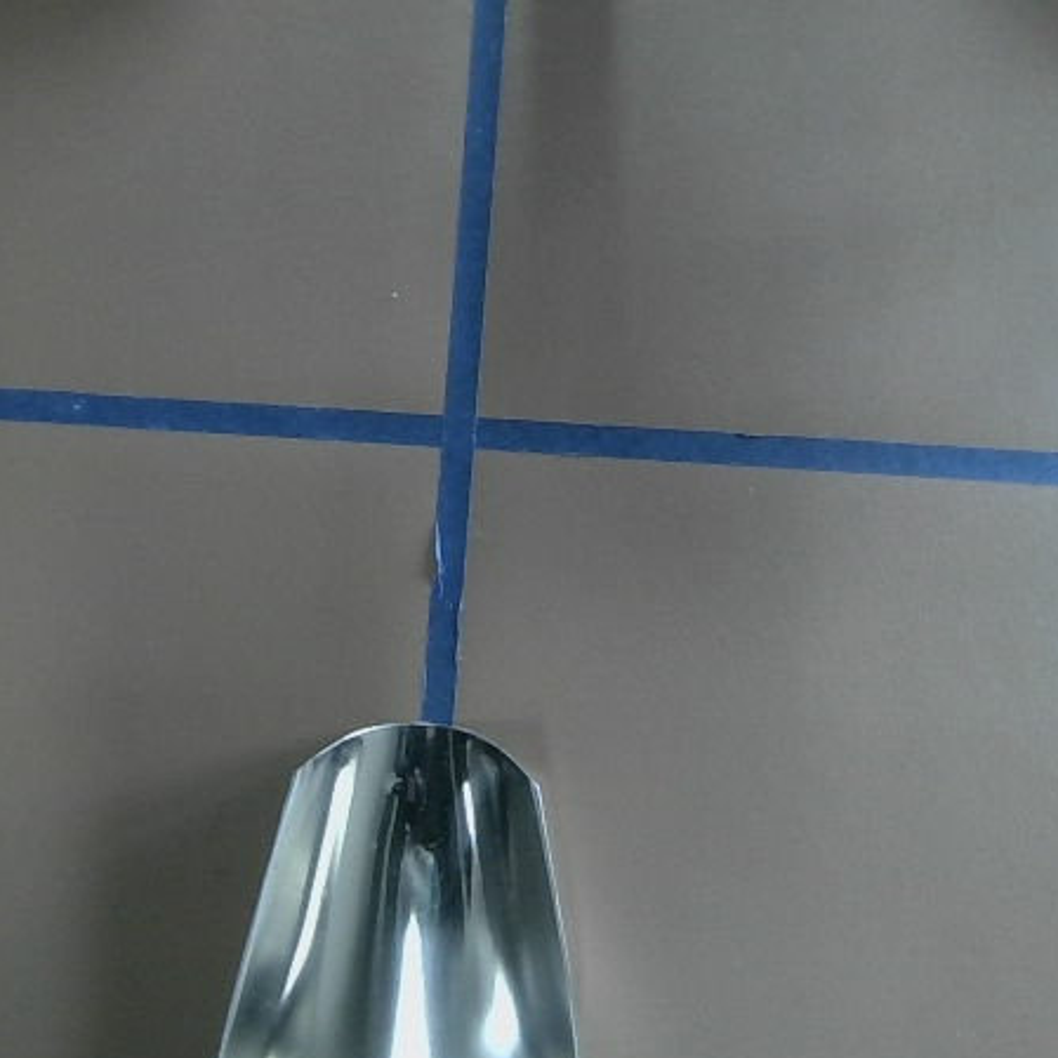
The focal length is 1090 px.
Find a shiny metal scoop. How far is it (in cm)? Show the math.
Location: (401, 1000)
Opposite edges: (253, 927), (559, 927)
Apparent span = 559 − 253 = 306 px
Physical span ≈ 8.7 cm
Distance from the camera = focal length × physical span ÷ apparent span = 1090 × 8.7 ÷ 306 = 31.0 cm
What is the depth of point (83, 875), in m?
0.331
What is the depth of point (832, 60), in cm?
34.0
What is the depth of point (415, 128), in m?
0.341
